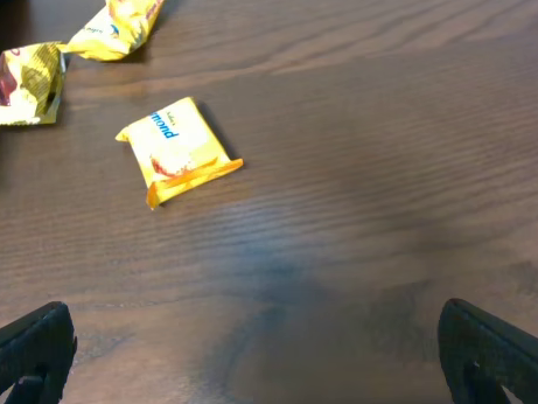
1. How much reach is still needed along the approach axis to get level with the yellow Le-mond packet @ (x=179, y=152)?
5.8 in
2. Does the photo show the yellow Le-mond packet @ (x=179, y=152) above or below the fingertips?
above
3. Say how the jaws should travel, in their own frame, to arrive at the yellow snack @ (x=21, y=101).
left by 6.3 in, up by 0.8 in, forward by 7.5 in
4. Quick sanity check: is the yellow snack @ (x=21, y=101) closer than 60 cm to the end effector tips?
yes
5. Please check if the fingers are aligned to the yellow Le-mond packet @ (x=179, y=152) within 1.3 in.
no
